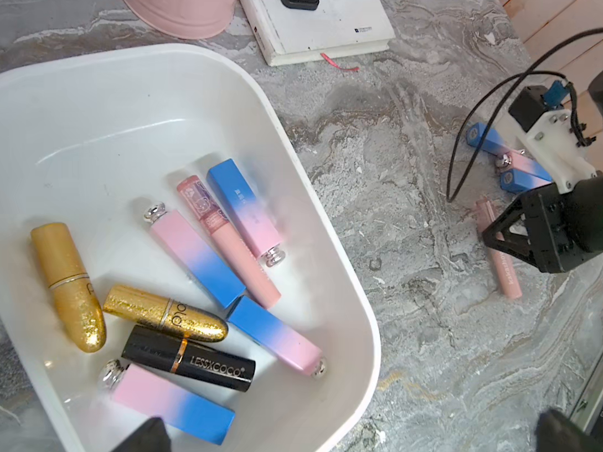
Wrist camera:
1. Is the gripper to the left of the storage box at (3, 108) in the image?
No
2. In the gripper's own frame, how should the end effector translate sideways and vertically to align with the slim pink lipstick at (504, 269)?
To center the slim pink lipstick at (504, 269) on the tool axis, the gripper moves 16.1 centimetres right and 13.8 centimetres down.
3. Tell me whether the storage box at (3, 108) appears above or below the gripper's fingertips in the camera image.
In the camera image, the storage box at (3, 108) is above the gripper's fingertips.
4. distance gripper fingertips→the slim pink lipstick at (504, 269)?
The slim pink lipstick at (504, 269) is 34.2 centimetres away.
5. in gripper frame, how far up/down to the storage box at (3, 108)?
The TCP, moving up or down in the tool frame to center on the storage box at (3, 108), needs to go 4.9 centimetres up.
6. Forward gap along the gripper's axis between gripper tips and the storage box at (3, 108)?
Roughly 12.9 centimetres.
